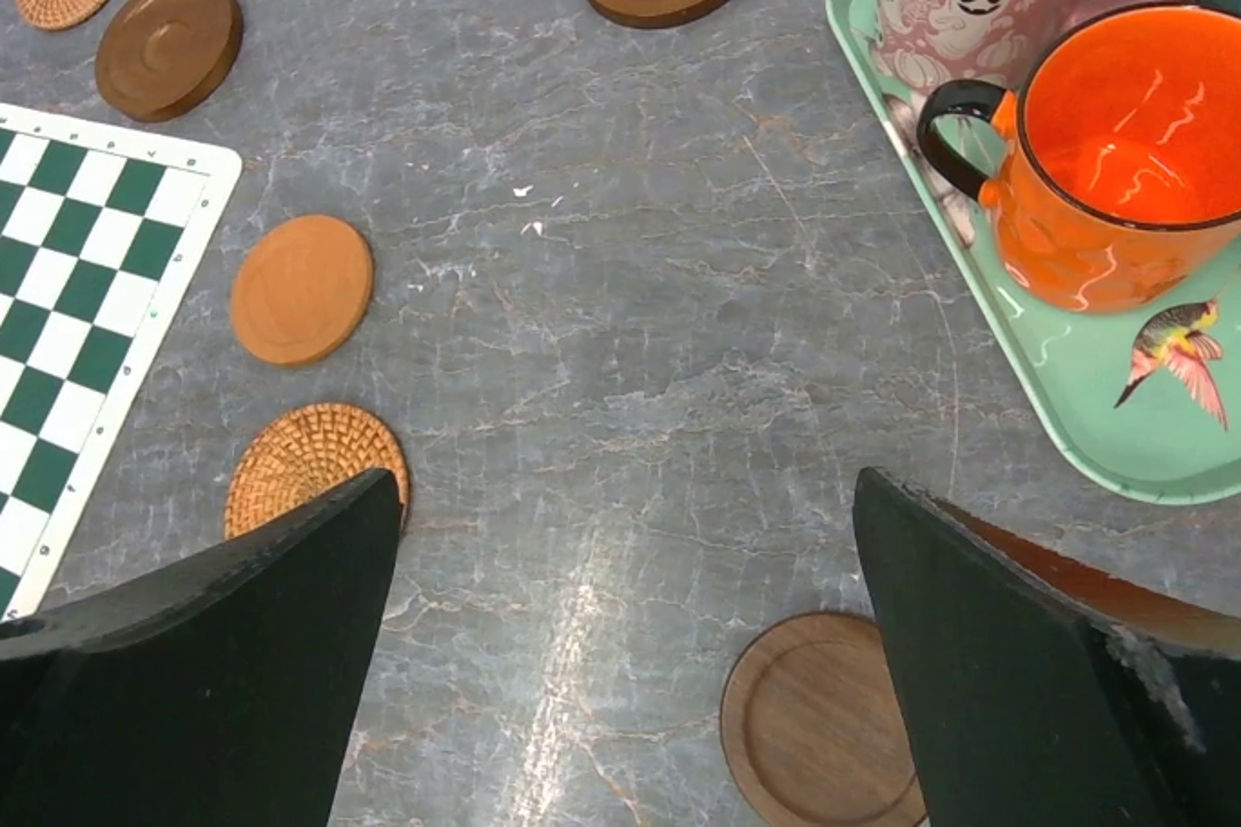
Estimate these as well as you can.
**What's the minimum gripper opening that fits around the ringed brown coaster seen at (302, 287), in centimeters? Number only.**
8.9

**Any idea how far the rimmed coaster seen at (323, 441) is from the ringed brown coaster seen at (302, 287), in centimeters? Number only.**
9.3

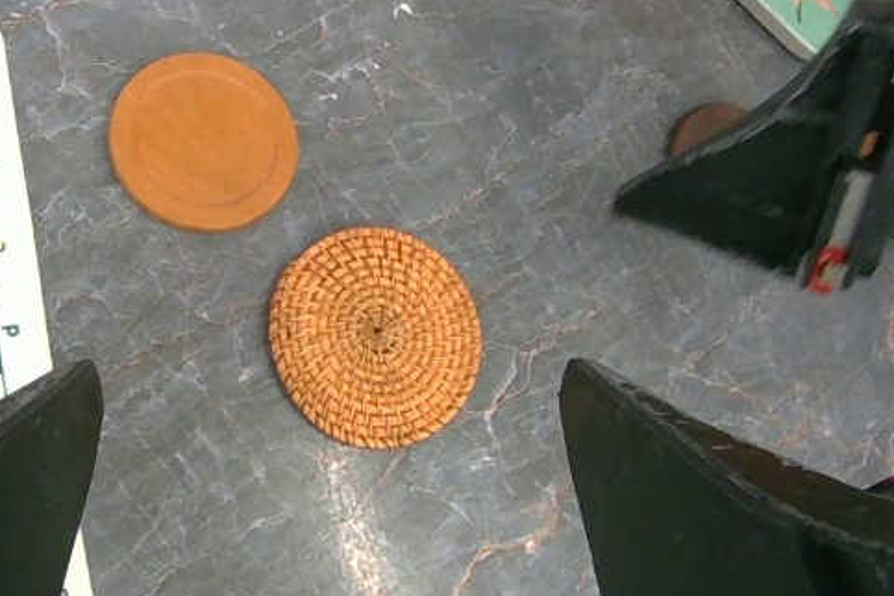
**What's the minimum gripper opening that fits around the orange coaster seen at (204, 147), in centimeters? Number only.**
8.8

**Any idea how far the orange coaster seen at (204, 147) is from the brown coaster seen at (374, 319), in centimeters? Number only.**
11.5

